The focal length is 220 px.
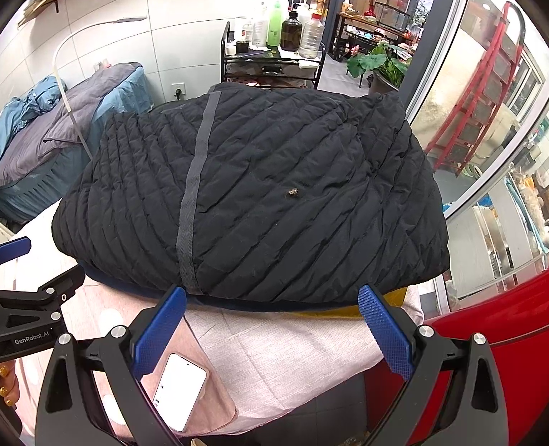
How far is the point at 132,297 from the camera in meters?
0.219

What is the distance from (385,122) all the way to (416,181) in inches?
2.20

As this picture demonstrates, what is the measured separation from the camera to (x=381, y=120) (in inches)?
5.98

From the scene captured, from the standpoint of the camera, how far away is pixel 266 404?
0.186m

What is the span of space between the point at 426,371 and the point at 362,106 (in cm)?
19.2

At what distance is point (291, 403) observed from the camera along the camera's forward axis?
0.191 m

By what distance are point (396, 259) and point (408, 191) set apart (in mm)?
48

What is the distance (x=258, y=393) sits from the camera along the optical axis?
7.44 inches

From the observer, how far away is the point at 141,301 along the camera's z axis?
0.219 metres

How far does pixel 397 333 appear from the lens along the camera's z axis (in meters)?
0.065

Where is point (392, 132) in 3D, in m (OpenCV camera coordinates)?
(0.093, -0.072, 0.146)

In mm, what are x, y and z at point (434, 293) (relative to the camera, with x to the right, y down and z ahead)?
(895, 394, 953)

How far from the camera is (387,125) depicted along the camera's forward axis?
0.488 feet
